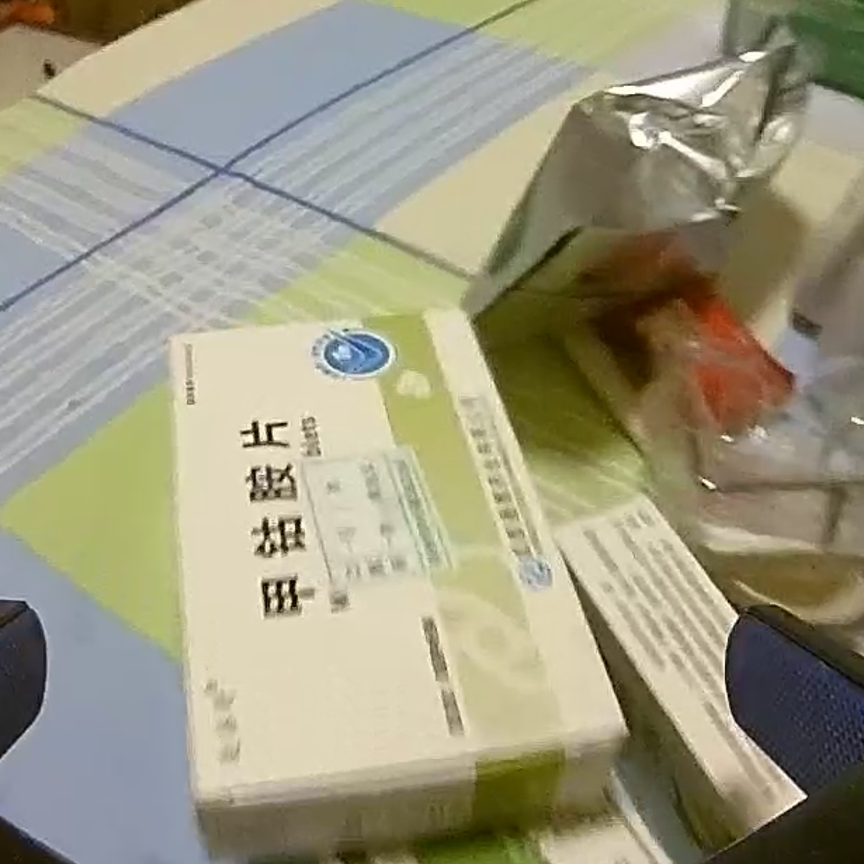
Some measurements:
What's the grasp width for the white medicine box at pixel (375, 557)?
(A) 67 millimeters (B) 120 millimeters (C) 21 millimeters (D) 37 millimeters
(A) 67 millimeters
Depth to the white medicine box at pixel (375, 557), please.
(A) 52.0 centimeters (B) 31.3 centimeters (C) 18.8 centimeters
(C) 18.8 centimeters
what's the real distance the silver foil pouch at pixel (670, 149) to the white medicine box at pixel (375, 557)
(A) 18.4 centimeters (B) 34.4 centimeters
(A) 18.4 centimeters
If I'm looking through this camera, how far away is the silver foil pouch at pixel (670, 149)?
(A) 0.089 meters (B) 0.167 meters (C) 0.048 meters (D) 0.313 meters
(D) 0.313 meters
